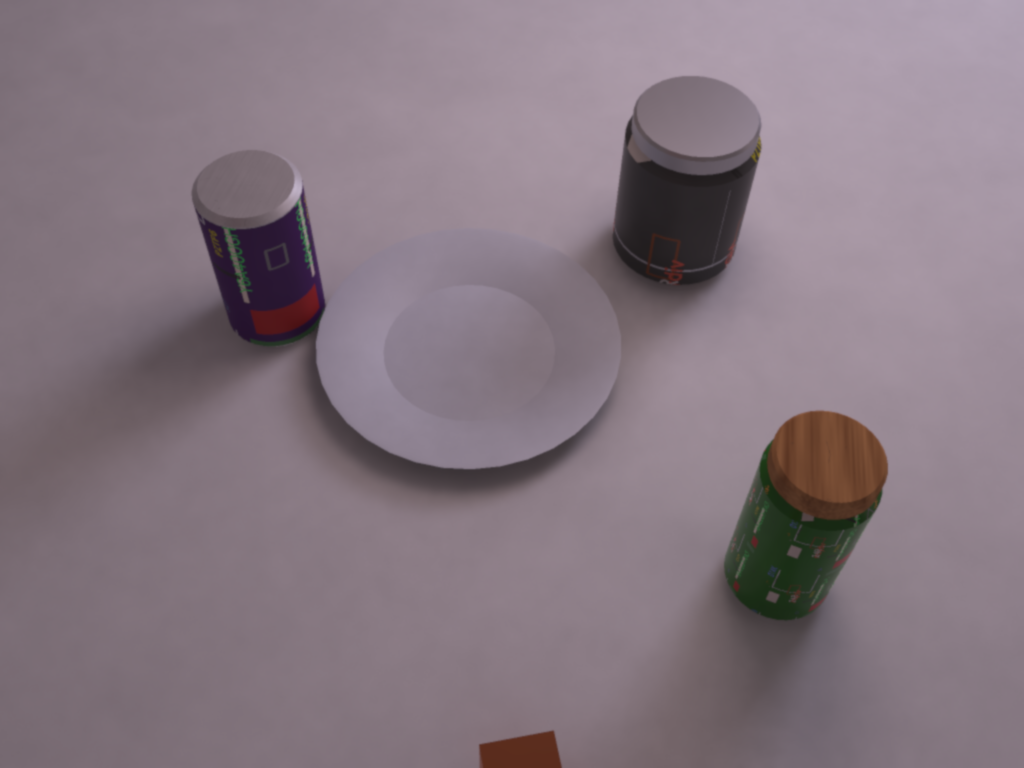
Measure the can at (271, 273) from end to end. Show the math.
Actual size ≈ 13.0 cm
Edges: (235, 152), (292, 342)
Size in the image = √((292 - 235)² + (342 - 152)²) = 198 px
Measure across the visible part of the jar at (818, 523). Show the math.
Actual size ≈ 6.0 cm
Edges: (751, 485), (855, 544)
Size in the image = √((855 - 751)² + (544 - 485)²) = 120 px
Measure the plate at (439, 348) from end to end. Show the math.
Actual size ≈ 20.0 cm
Edges: (316, 348), (620, 348)
Size in the image = 620 - 316 = 304 px
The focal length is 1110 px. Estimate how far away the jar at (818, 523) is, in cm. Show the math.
Depth = focal length · actual size / size in the image = 1110 · 6.0 / 120 = 55.5 cm
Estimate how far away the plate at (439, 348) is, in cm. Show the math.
Depth = focal length · actual size / size in the image = 1110 · 20.0 / 304 = 73.0 cm
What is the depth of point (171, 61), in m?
0.917
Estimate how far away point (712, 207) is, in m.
0.715
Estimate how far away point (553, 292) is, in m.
0.762
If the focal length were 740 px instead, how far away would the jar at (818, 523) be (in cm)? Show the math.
Depth = focal length · actual size / size in the image = 740 · 6.0 / 120 = 37.0 cm
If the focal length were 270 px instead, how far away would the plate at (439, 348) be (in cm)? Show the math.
Depth = focal length · actual size / size in the image = 270 · 20.0 / 304 = 17.8 cm
